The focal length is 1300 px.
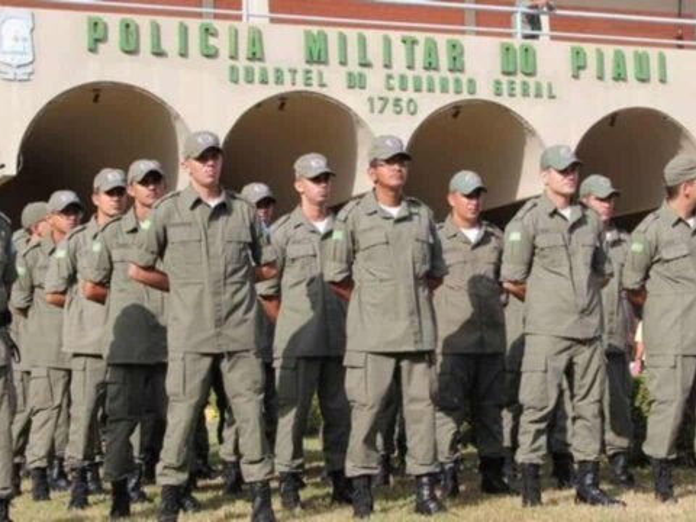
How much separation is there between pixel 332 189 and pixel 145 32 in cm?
306

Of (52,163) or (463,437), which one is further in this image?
(52,163)

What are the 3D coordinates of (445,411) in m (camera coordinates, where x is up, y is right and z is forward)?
(-0.91, 0.59, 7.86)

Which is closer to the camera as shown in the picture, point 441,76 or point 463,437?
point 463,437

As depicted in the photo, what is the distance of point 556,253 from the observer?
7507 mm

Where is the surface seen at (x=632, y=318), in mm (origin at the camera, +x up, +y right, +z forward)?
(-432, 2148, 9752)

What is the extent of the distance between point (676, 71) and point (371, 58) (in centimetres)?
409

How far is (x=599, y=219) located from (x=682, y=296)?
2.18 ft

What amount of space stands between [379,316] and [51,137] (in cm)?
992

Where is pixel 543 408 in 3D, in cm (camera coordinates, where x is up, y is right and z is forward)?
(-83, 111, 734)

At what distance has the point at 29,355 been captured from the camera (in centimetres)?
875

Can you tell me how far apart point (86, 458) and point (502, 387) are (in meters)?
2.60

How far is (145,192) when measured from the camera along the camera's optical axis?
25.0ft

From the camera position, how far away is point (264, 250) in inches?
273

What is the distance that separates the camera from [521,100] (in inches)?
613

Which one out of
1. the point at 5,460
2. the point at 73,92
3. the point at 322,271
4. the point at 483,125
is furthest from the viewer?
the point at 483,125

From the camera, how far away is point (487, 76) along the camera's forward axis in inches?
606

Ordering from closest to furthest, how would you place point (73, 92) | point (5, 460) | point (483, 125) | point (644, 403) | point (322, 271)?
1. point (5, 460)
2. point (322, 271)
3. point (644, 403)
4. point (73, 92)
5. point (483, 125)

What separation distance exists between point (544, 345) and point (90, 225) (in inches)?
115

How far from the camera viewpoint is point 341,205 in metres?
16.0

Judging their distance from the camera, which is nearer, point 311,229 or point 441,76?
point 311,229

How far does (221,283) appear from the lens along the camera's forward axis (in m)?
6.69

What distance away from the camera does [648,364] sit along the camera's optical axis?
7688 millimetres
